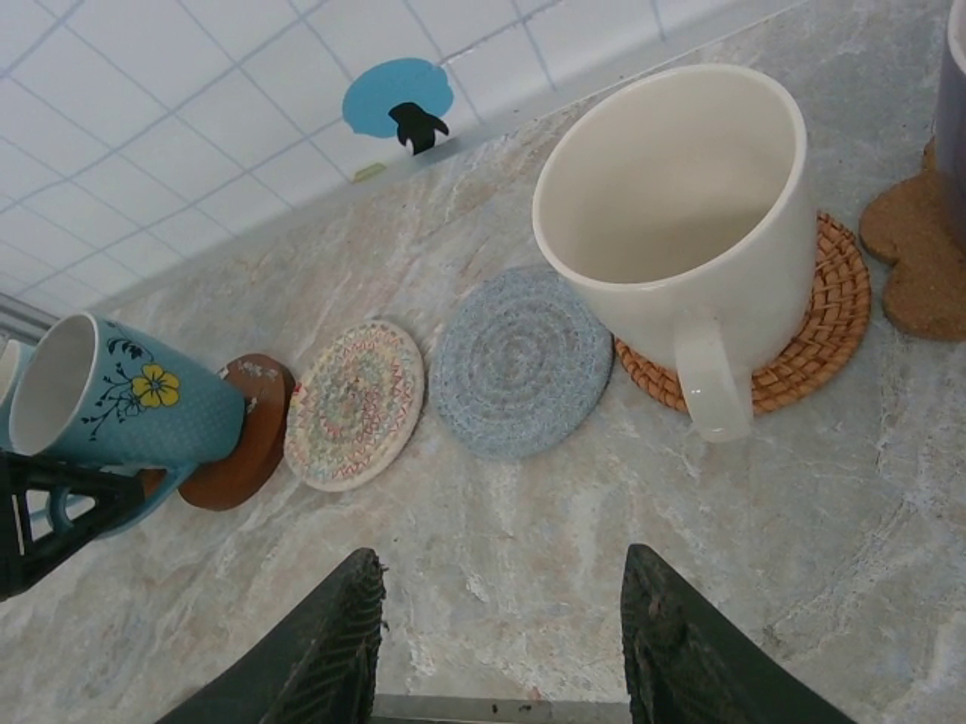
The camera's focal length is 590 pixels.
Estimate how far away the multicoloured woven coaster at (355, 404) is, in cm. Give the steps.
Actual span: about 10.4 cm
Edge pixels: (302, 477), (411, 336)
Apparent span = sqrt((411 - 302)^2 + (477 - 336)^2) = 178 px
Depth = focal length * actual span / apparent span = 590 * 10.4 / 178 = 34.5 cm
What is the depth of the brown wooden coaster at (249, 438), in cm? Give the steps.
Actual span: about 10.5 cm
Edge pixels: (216, 511), (275, 359)
Apparent span = sqrt((275 - 216)^2 + (511 - 359)^2) = 163 px
Depth = focal length * actual span / apparent span = 590 * 10.5 / 163 = 38.0 cm
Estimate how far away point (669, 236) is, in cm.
23.9
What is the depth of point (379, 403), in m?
0.341
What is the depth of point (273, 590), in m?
0.333
